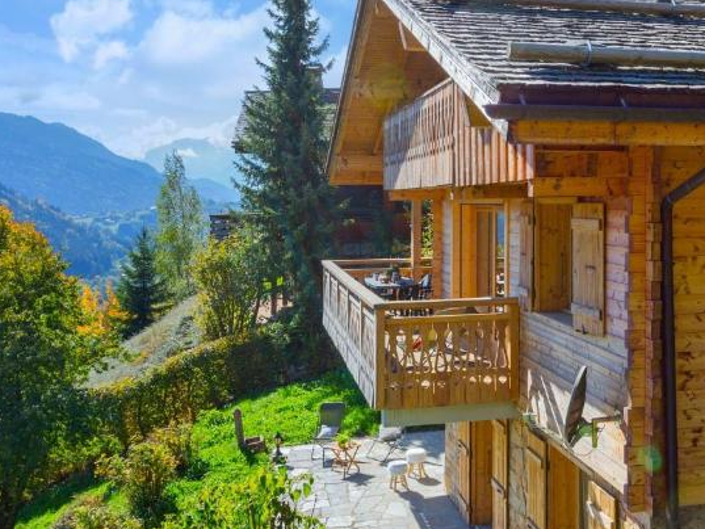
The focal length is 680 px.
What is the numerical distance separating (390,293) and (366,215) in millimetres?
13766

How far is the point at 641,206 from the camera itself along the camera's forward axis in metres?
6.11

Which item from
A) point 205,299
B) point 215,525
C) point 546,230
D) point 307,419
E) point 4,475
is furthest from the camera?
point 205,299

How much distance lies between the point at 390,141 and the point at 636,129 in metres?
8.22

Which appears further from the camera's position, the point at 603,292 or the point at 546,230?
the point at 546,230

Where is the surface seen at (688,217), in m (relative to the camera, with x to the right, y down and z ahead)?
(3.00, -0.42, 6.17)

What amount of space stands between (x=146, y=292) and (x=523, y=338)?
33477 mm

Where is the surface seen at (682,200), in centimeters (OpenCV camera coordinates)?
(289, -56, 608)

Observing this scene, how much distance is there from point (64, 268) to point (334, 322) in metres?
10.3

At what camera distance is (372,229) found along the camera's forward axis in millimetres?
26520

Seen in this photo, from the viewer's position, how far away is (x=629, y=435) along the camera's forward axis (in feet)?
19.9

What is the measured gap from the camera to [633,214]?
20.2 feet

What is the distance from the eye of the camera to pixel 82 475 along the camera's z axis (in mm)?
20369

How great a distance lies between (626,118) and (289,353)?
19.9 meters

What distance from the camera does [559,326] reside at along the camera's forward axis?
7.55 metres

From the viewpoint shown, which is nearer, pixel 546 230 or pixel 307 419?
pixel 546 230

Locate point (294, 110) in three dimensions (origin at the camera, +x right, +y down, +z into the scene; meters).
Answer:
(-2.12, -5.55, 24.59)

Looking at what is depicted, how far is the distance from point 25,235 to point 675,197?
1103 inches

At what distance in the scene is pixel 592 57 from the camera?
5733mm

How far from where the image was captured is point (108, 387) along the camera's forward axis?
67.5ft

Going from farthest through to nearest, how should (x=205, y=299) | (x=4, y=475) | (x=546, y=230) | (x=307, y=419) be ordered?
(x=205, y=299) > (x=307, y=419) > (x=4, y=475) > (x=546, y=230)

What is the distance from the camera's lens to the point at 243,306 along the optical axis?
24.3 m

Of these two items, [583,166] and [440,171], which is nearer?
[583,166]
